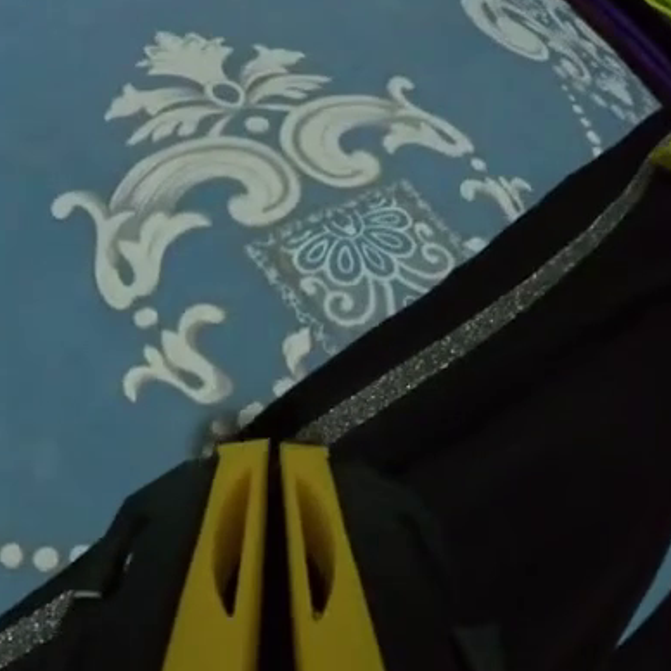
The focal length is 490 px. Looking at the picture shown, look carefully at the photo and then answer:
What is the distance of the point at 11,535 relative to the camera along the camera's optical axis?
14.5cm

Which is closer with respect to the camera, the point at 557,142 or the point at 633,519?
the point at 633,519

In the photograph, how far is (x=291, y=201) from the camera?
0.770 ft

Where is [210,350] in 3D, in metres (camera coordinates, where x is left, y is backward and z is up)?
(0.051, -0.195, -0.005)

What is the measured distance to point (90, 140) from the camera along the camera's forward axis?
21.7 centimetres

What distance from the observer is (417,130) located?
281mm

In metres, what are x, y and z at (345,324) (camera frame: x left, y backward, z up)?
(-0.004, -0.218, 0.005)

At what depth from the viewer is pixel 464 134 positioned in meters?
0.293

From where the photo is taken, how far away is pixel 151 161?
0.221 metres

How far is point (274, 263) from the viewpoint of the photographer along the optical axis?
8.62 inches

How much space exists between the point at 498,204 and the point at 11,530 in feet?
0.960

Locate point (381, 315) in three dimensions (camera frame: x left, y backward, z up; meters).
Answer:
(-0.021, -0.225, 0.010)

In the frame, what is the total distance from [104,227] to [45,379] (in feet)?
0.241

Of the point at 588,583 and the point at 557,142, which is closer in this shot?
the point at 588,583

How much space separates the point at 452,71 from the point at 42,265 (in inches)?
11.22

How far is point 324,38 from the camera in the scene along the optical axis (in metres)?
0.292

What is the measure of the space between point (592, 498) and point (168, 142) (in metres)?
0.278

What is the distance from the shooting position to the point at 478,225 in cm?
26.5

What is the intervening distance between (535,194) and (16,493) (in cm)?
31.7

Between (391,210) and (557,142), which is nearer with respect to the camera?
(391,210)

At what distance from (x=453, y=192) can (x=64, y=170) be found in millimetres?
200
